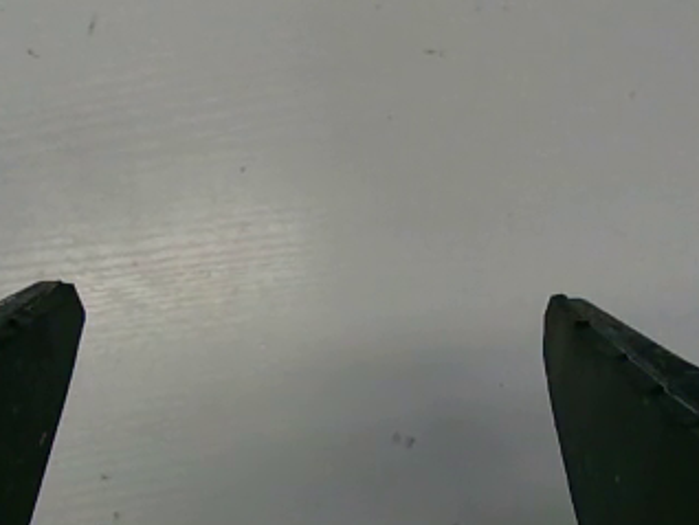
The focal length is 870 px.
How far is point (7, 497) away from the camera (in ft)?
0.404

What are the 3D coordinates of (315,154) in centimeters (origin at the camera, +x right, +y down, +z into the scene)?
(-1.4, -4.4, 34.9)

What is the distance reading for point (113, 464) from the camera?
1.098 ft

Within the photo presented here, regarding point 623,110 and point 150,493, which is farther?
point 623,110

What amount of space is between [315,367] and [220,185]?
0.082m

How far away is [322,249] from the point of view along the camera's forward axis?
34.7 cm

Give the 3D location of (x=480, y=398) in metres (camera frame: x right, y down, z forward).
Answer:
(0.052, 0.054, 0.347)

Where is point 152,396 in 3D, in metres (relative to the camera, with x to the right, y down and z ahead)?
(-0.076, 0.052, 0.338)

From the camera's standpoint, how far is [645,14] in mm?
364

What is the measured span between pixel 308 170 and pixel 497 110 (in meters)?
0.082

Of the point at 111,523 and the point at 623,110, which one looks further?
the point at 623,110

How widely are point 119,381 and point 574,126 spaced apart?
211 mm

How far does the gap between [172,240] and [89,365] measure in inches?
2.29

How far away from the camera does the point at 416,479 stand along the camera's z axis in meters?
0.342

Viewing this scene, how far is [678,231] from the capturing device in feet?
1.173

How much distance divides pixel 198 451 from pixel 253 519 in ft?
0.110

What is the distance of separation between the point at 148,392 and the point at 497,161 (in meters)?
0.167

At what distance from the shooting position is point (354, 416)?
0.343 m

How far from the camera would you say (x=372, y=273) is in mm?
347

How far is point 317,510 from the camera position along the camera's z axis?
339 millimetres
